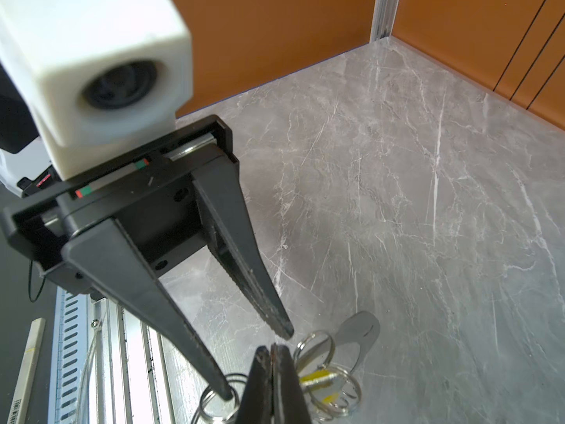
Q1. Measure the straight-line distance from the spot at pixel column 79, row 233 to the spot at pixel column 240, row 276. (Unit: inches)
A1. About 3.0 inches.

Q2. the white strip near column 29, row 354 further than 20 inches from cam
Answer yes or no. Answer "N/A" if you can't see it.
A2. No.

